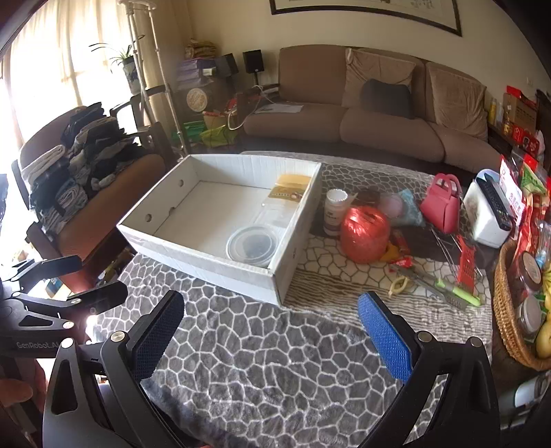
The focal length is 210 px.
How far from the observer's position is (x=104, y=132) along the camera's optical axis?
761 mm

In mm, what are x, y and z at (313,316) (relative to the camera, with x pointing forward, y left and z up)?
(320, -69, -142)

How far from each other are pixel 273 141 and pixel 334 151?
0.375 metres

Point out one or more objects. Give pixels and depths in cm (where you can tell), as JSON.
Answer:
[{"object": "window", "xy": [52, 62]}, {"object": "sofa", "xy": [362, 117], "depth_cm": 104.1}]

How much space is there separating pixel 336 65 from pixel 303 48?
1.042ft

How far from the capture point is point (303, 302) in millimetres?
342

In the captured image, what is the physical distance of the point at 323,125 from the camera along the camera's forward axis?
107.3 centimetres

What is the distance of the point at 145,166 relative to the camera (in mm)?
883

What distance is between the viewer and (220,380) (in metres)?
0.255

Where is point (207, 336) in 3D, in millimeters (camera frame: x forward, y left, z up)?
(311, 105, -180)

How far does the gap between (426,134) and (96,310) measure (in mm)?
1411

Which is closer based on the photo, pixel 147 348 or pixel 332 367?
pixel 147 348

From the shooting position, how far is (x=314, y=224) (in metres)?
0.472

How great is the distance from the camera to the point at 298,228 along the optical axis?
34.9cm

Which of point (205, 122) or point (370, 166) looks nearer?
point (370, 166)

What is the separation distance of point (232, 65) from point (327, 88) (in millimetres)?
889

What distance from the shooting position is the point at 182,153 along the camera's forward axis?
1.319 metres
